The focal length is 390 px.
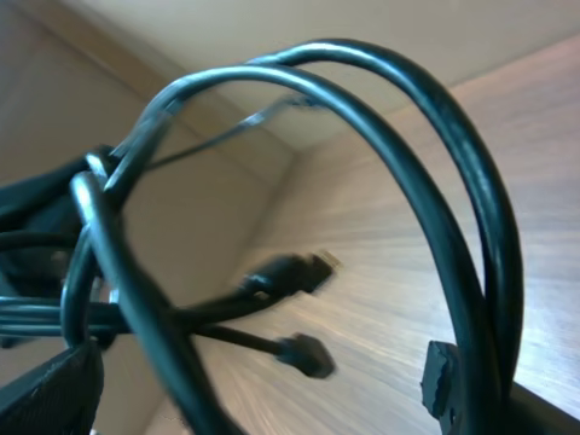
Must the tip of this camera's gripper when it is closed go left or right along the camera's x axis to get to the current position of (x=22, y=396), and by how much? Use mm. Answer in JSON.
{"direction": "left", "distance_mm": 39}

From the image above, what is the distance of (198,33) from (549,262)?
26.67 inches

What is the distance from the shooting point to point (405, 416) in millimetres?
337

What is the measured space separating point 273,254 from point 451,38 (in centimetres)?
46.7

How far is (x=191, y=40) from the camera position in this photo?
0.759 metres

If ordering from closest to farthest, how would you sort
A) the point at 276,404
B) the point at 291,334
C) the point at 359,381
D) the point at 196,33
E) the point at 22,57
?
the point at 359,381 < the point at 276,404 < the point at 291,334 < the point at 196,33 < the point at 22,57

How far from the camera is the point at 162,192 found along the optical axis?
0.873 metres

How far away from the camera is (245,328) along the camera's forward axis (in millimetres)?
694

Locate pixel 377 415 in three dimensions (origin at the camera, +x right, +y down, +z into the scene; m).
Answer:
(0.080, 0.181, 0.362)

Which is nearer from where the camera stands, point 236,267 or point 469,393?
point 469,393

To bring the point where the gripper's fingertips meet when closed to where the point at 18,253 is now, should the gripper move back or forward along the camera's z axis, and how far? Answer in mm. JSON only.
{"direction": "forward", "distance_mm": 93}

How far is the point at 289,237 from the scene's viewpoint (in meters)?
0.753

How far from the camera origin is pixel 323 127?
0.839 m

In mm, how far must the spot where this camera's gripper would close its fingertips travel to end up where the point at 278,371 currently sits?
475

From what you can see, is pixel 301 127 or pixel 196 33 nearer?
pixel 196 33

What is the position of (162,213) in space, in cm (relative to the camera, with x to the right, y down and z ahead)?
(-28.9, -0.9, 87.1)

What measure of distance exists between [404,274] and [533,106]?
8.55 inches

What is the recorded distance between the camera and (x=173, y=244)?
0.878 m

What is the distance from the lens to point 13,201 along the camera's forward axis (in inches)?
7.71

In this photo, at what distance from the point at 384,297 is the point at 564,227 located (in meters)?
0.186

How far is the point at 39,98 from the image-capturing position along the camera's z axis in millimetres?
792

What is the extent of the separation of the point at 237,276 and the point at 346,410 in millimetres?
520

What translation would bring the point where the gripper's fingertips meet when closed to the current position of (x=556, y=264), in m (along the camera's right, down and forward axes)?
(0.205, 0.000, 0.209)

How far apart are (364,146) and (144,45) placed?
545 mm

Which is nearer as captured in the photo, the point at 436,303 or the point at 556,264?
the point at 556,264

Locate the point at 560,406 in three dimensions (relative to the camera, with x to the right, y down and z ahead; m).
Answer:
(0.169, 0.119, 0.253)

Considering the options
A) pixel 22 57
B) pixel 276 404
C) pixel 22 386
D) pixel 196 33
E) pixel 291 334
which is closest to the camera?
pixel 22 386
